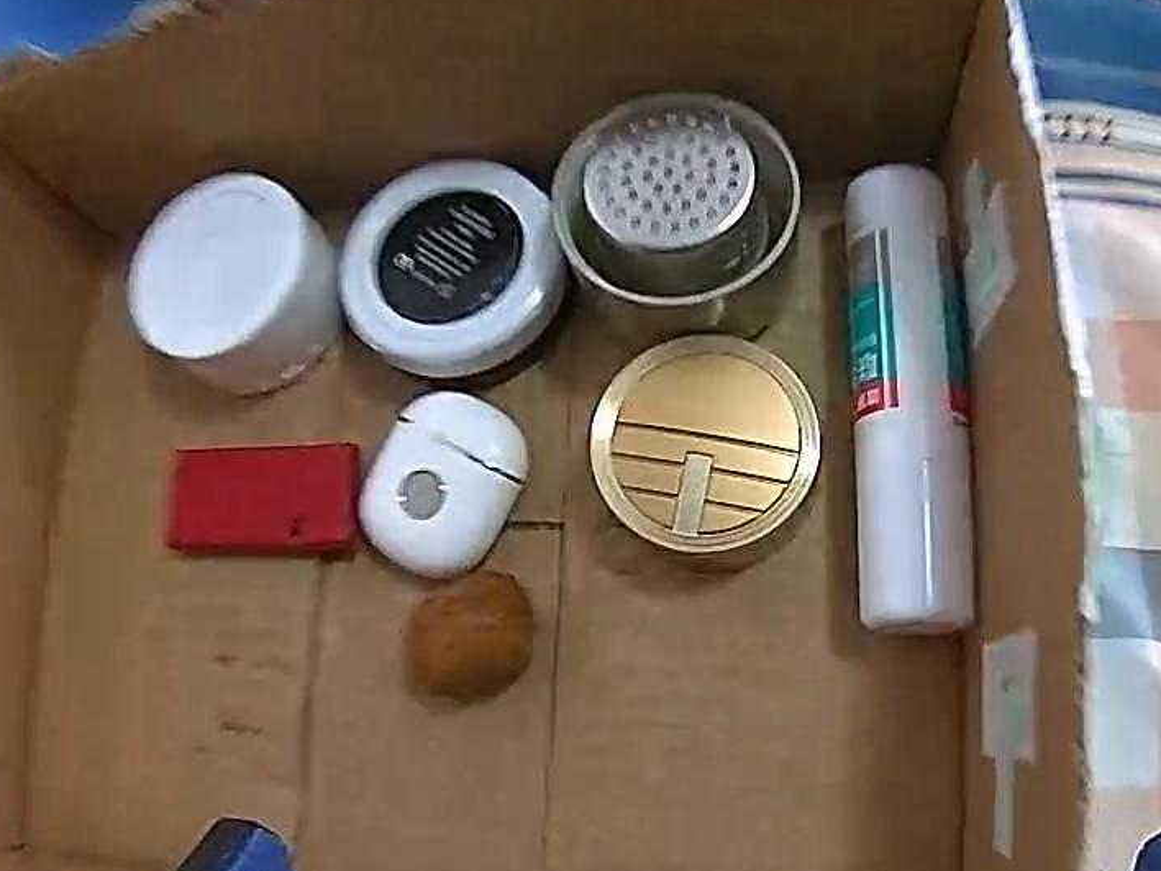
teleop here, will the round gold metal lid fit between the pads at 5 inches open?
Yes

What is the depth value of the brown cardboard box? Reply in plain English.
Somewhere near 11.0 inches.

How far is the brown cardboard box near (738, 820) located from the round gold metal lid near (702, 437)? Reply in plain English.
About 4.3 inches.

